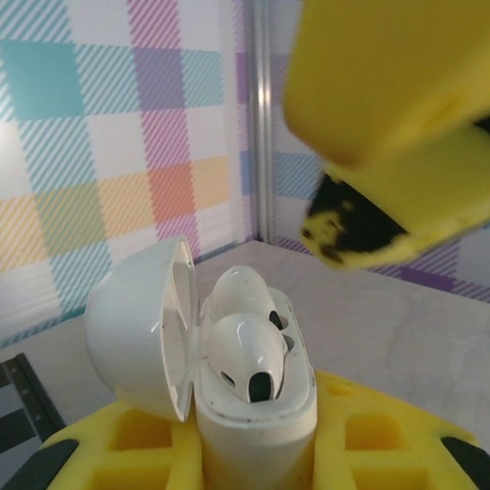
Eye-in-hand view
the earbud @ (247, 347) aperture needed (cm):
1.2
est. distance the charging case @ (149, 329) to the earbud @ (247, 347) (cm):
1.6
